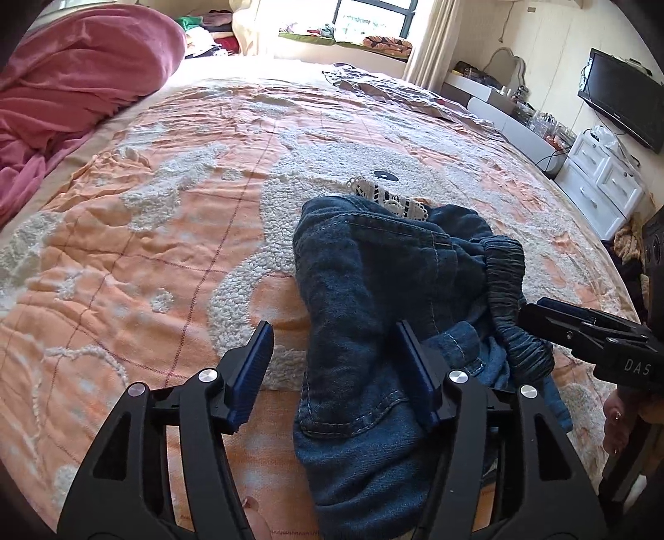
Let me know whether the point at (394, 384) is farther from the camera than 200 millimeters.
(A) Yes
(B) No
(B)
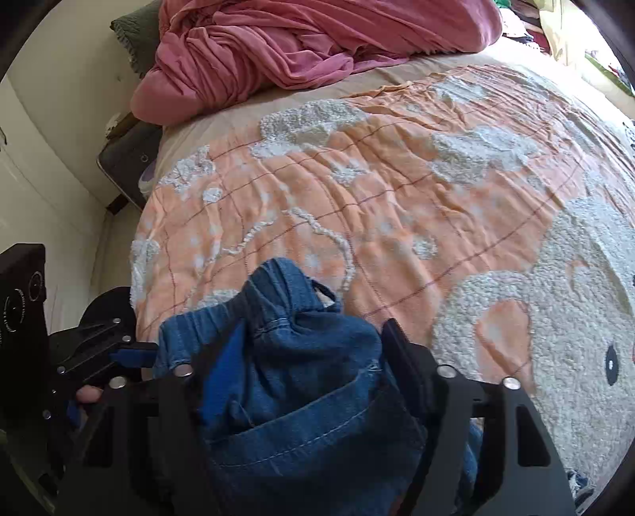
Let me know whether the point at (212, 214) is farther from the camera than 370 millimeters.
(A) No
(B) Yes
(A)
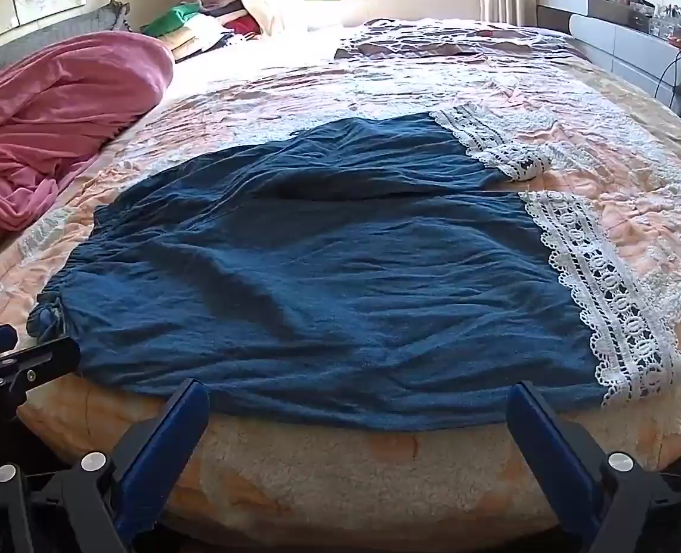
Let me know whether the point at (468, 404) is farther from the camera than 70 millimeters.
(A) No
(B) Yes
(B)
